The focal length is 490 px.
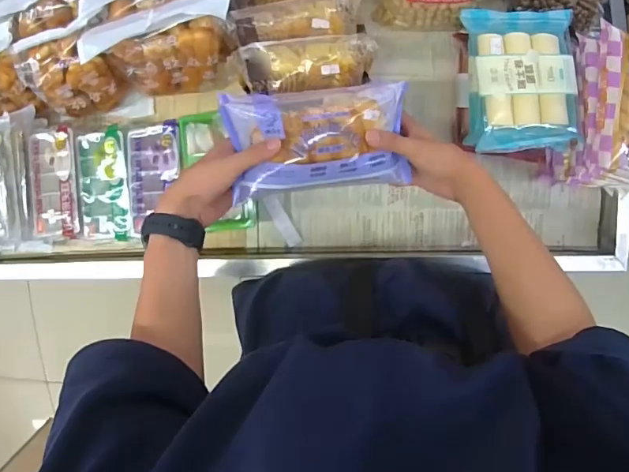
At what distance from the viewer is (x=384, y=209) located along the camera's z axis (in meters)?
0.690

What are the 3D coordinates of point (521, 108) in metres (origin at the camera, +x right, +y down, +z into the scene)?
(0.255, -0.162, 0.548)

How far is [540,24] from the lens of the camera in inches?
20.68

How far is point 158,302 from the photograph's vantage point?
1.434ft

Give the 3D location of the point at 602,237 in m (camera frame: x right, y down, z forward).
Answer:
(0.456, -0.005, 0.670)

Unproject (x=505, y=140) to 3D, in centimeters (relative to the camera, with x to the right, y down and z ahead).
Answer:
(23.8, -12.2, 56.6)

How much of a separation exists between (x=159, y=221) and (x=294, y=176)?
0.143 m

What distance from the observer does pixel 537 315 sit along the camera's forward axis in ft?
1.313

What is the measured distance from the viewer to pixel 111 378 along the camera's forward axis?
0.346 metres

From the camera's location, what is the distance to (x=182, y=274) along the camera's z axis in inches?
17.81

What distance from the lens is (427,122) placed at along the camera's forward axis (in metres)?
0.662

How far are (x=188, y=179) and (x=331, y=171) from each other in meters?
0.147

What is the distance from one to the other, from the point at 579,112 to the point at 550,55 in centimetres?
8.4

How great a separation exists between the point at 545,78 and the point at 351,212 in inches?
12.94

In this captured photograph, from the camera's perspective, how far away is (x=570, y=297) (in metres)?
0.402

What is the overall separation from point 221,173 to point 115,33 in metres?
0.220

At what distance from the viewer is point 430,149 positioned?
499mm

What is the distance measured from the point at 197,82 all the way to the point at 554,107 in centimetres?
47.0
